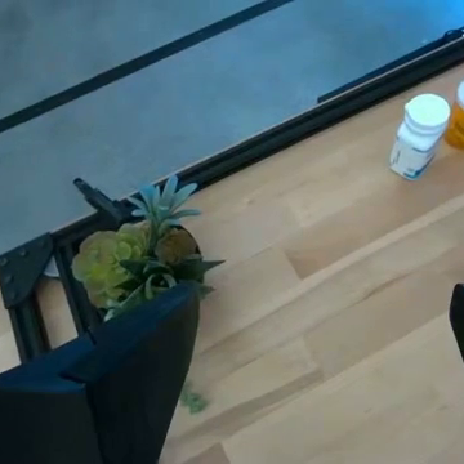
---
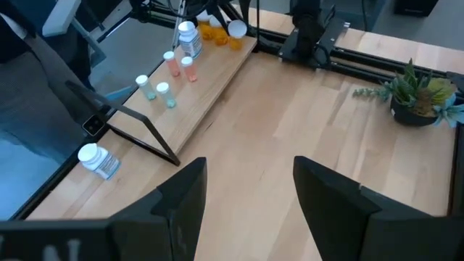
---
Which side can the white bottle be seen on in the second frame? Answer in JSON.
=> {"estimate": "left"}
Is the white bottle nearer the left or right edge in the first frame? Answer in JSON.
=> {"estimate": "right"}
